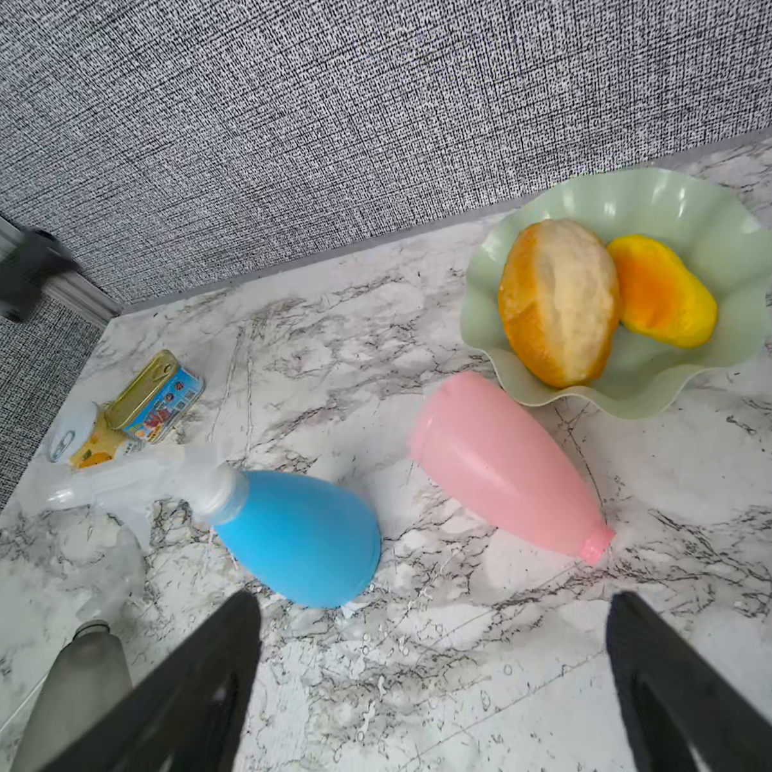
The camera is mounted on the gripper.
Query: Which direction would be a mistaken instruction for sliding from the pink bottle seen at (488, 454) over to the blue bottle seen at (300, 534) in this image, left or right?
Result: Right.
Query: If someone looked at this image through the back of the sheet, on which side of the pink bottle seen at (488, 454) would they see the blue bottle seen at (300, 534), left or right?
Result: Right.
